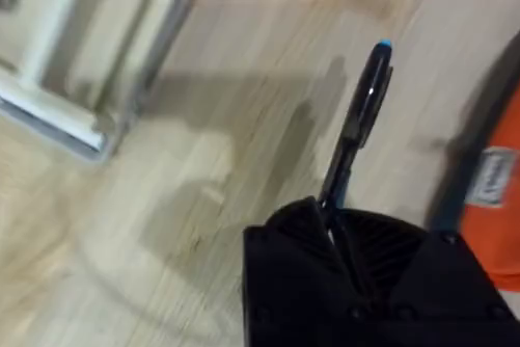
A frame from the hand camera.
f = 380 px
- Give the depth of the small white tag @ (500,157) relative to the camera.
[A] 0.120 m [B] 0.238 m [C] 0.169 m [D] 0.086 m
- [B]
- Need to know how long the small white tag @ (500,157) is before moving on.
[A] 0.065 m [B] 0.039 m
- [B]
